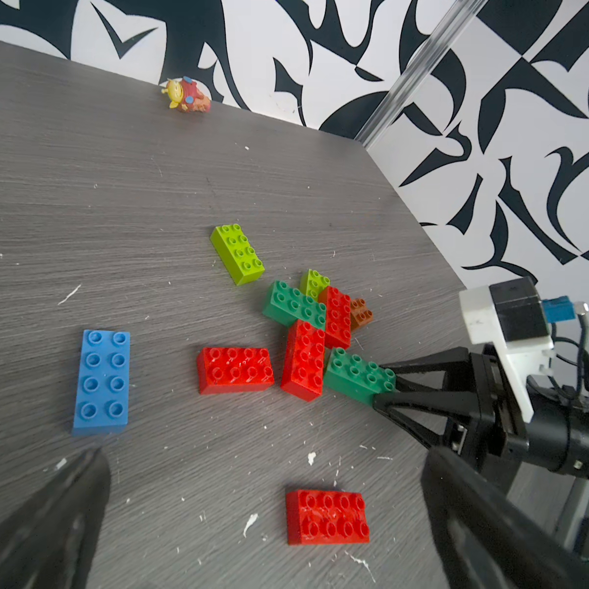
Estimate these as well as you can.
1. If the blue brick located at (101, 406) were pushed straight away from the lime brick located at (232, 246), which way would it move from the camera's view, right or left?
Left
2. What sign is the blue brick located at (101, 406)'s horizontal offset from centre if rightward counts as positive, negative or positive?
Negative
